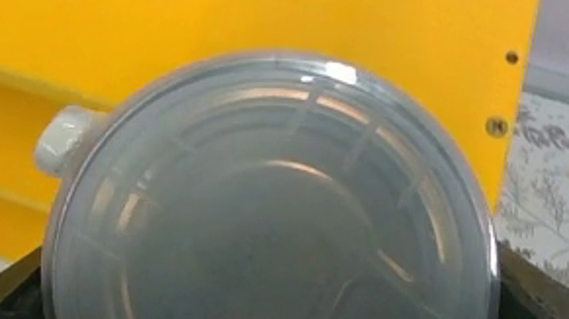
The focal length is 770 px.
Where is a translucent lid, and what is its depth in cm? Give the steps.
Position in the image: (272, 245)
Opposite edges: (45, 281), (495, 281)
Span in the image = 495 - 45 = 450 px
Real span ~ 6.4 cm
Distance = focal length * real span / span in the image = 770 * 6.4 / 450 = 11.0 cm
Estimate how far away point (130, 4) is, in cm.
29.7
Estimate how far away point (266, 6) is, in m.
0.300
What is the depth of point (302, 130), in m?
0.111
